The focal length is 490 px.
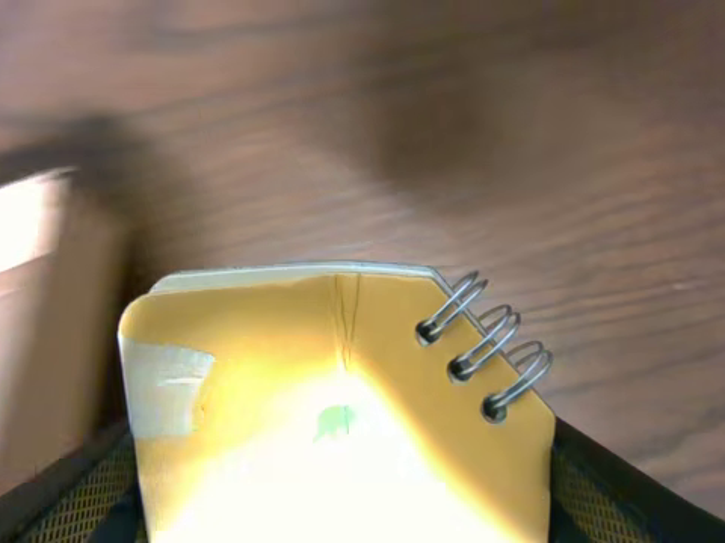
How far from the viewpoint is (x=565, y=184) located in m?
0.199

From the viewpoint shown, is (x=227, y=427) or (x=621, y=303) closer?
(x=227, y=427)

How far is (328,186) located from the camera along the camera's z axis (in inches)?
8.45

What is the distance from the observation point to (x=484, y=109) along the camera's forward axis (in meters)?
0.198

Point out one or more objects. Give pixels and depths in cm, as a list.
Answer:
- notepad [334, 408]: 8.4 cm

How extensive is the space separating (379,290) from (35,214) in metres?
0.188

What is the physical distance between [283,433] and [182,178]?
173mm

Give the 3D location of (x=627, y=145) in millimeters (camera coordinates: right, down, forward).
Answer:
(103, -49, 193)

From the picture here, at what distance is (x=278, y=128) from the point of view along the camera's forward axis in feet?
0.697

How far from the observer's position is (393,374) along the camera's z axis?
0.282 ft

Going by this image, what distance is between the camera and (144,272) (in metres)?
0.237

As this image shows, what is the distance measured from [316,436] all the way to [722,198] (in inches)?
7.50

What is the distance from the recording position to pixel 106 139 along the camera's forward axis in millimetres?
226

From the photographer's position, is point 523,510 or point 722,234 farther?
point 722,234

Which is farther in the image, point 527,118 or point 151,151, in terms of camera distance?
point 151,151

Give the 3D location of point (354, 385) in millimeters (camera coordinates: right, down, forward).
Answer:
(-2, 20, 85)

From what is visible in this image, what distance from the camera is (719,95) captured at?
0.606 feet

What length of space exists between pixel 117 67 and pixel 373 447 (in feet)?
0.703
